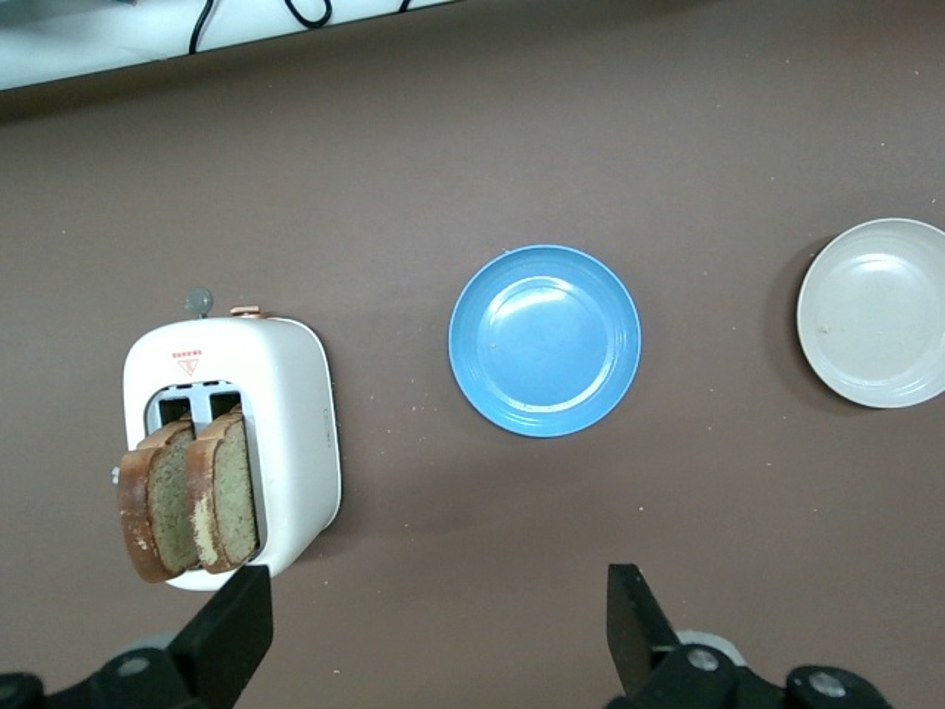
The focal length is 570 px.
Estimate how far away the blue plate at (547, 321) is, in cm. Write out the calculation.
Physical size: about 19.7 cm
Edge pixels: (544, 245), (544, 436)
Apparent size = 436 - 245 = 191 px
Distance = focal length * physical size / apparent size = 570 * 19.7 / 191 = 58.8 cm
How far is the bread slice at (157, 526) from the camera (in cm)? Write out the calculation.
Physical size: about 10.7 cm
Edge pixels: (155, 431), (159, 580)
Apparent size = sqrt((159 - 155)^2 + (580 - 431)^2) = 149 px
Distance = focal length * physical size / apparent size = 570 * 10.7 / 149 = 40.9 cm
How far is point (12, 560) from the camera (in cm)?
62.1
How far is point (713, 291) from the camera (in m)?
0.613
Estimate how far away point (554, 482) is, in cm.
62.1
